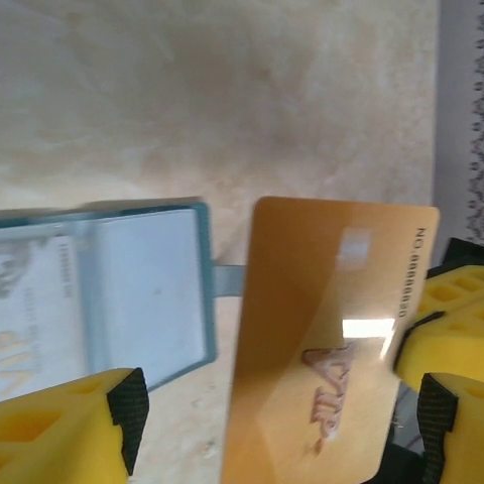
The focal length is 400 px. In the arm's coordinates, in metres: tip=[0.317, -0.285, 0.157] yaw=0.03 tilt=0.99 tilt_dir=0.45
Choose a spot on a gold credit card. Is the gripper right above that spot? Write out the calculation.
Gold credit card: pixel (318, 332)
Spot straight below the gripper: (283, 390)
Gap right in the image ≈ 0.006 m
Gap up in the image ≈ 0.014 m
Image right, in the arm's axes = (cos(yaw), sin(yaw)) = (cos(0.03), sin(0.03)) = (1.000, 0.030)
Image up, in the arm's axes = (-sin(yaw), cos(yaw)) = (-0.030, 1.000)
Move = gap right × image right + gap up × image up = 0.006 × (1.000, 0.030) + 0.014 × (-0.030, 1.000) = (0.006, 0.014) m
Target = tip + move = (0.317, -0.285) + (0.006, 0.014) = (0.323, -0.271) m
Distance to move = √(0.006² + 0.014²) = 0.015 m
Lined up (within 0.02 m)? 0.015 < 0.02, so yes
